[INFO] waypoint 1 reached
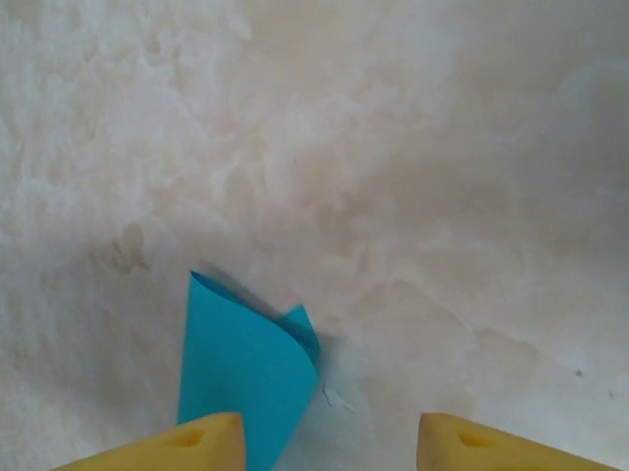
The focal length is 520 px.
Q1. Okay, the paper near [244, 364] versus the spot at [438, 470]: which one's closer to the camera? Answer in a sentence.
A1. Of the two, the paper near [244, 364] and the spot at [438, 470], the one nearest the camera is the spot at [438, 470].

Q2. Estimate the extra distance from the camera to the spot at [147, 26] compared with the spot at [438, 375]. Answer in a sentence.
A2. Taking the spot at [438, 375] as the reference, the spot at [147, 26] is farther away by 0.102 m.

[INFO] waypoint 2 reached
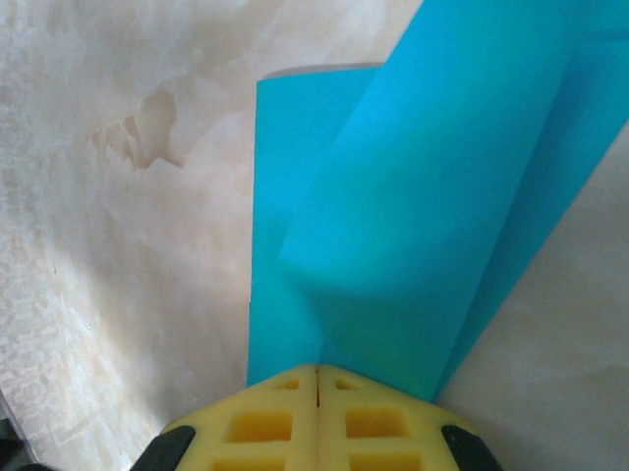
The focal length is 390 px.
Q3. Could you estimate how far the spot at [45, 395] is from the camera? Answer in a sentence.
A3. The distance between the lens and the spot at [45, 395] is 0.294 m.

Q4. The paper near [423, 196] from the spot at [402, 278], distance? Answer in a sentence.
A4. Measured in 3D, the distance from the paper near [423, 196] to the spot at [402, 278] is 0.016 m.

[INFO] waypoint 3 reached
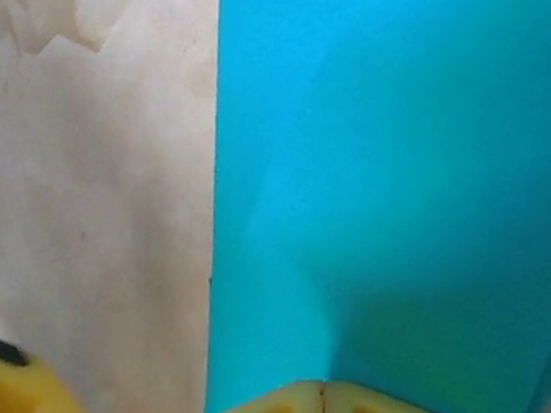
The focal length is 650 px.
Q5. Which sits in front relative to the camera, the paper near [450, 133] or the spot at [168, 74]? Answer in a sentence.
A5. Weighing the paper near [450, 133] against the spot at [168, 74] for camera distance, the nearer is the paper near [450, 133].

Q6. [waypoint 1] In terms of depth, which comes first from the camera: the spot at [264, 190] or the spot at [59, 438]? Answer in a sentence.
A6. Of the spot at [264, 190] and the spot at [59, 438], the lower depth value goes to the spot at [264, 190].

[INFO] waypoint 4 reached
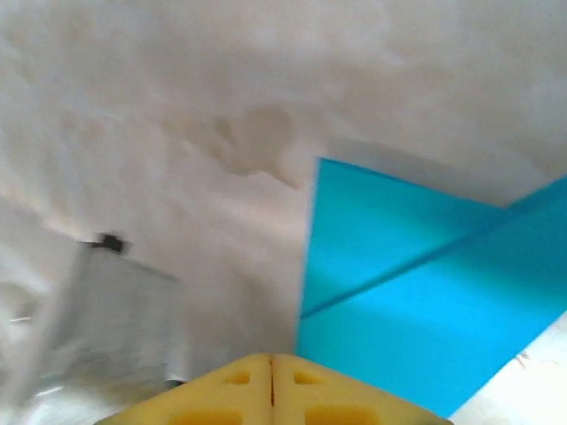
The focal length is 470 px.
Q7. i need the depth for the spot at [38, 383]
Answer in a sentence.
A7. The distance between the lens and the spot at [38, 383] is 0.087 m.

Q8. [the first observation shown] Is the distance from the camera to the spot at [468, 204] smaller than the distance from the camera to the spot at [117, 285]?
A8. Yes.

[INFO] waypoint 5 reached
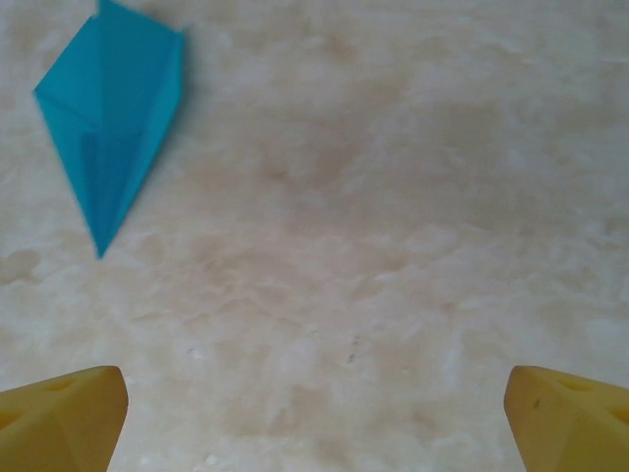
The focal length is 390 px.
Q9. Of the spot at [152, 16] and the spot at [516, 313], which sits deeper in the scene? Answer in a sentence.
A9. Of the spot at [152, 16] and the spot at [516, 313], the one with the larger depth is the spot at [152, 16].

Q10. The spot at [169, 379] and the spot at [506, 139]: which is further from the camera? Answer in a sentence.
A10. Of the pair the spot at [169, 379] and the spot at [506, 139], the one farther out is the spot at [506, 139].

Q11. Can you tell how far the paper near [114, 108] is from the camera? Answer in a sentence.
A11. The distance from the camera to the paper near [114, 108] is 0.299 m.

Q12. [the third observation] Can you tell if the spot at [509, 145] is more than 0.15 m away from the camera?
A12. No.

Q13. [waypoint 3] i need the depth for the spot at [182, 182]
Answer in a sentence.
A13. In camera coordinates, the spot at [182, 182] has a depth of 0.115 m.

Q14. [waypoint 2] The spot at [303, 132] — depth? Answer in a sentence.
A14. The distance from the camera to the spot at [303, 132] is 0.087 m.

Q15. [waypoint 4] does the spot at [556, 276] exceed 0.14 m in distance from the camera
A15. No.

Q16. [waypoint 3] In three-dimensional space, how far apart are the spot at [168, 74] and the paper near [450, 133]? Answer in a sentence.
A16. The distance from the spot at [168, 74] to the paper near [450, 133] is 0.059 m.

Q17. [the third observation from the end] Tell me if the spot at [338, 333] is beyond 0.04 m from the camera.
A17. Yes.

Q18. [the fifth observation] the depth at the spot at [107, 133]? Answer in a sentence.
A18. The estimated depth of the spot at [107, 133] from the camera is 0.295 m.

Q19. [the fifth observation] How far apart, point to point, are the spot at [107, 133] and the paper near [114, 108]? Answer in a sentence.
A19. In the real scene, the spot at [107, 133] and the paper near [114, 108] are separated by 0.022 m, point to point.

